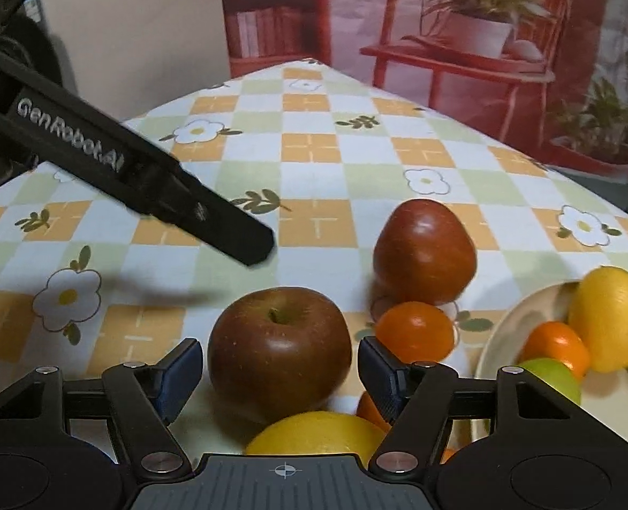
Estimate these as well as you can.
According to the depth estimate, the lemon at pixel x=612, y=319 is 17.0cm from the camera.
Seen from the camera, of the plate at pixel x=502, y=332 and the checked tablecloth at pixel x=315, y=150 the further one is the checked tablecloth.
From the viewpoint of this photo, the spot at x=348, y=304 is 24.3cm away.
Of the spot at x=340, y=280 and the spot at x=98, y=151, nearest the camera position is the spot at x=98, y=151.
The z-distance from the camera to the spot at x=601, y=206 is 32.9cm.
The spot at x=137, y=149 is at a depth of 9.9cm.
